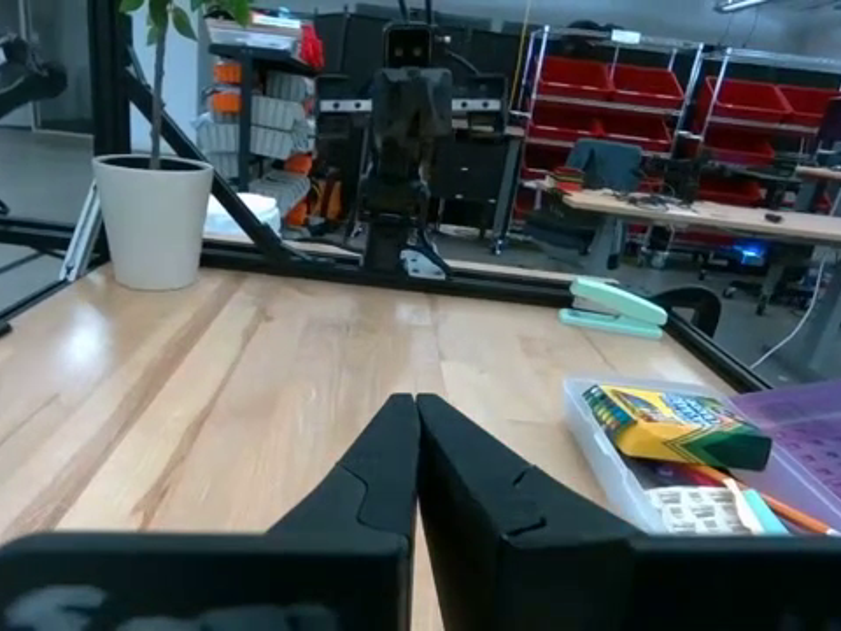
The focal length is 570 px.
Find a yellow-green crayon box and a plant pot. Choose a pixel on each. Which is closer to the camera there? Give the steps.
Yellow-green crayon box: at (663, 426), depth ≈ 38.9 cm
Plant pot: at (153, 200), depth ≈ 60.2 cm
Comparison: 38.9 < 60.2
Closer to the camera: yellow-green crayon box
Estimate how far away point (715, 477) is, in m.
0.384
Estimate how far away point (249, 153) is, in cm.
264.9
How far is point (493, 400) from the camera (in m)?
0.493
